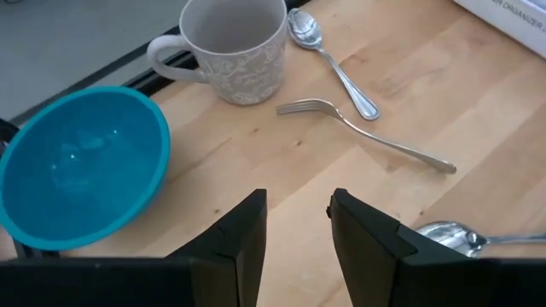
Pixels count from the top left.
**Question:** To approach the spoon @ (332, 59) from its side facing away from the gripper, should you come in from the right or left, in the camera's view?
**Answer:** Right

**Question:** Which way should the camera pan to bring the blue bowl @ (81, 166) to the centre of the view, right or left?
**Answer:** Left

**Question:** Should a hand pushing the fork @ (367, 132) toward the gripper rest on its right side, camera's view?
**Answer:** Yes

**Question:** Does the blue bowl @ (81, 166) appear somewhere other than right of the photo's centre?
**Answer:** Yes

